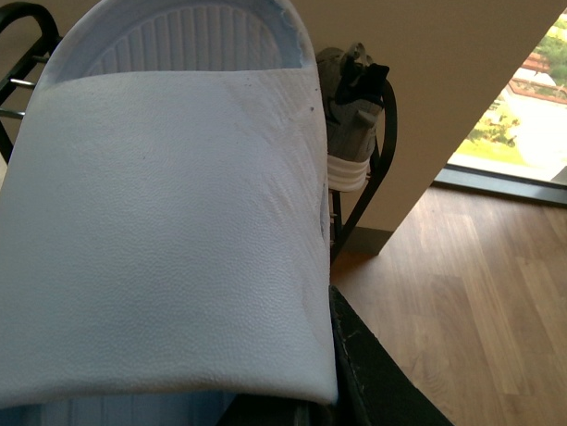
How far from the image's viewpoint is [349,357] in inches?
2.69

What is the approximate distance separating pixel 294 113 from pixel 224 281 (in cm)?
4.3

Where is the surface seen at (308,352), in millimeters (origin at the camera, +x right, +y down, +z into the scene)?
(5, 26, 67)

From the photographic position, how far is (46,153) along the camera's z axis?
3.01 inches

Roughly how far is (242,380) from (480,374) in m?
0.938

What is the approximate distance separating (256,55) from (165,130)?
0.043 meters

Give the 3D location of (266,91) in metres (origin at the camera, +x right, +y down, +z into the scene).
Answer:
(-0.004, -0.028, 0.083)

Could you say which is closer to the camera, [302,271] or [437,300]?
[302,271]

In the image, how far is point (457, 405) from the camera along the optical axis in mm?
760

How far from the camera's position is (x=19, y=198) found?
74 mm

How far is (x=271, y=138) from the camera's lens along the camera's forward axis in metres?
0.079

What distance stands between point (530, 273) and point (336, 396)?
121.6 centimetres

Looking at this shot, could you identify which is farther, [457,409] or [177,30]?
[457,409]

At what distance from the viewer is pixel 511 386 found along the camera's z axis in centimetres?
81.2

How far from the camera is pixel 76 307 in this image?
0.201 feet

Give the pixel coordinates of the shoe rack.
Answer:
(389,138)

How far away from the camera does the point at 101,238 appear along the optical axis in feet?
0.214

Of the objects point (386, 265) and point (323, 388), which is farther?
point (386, 265)
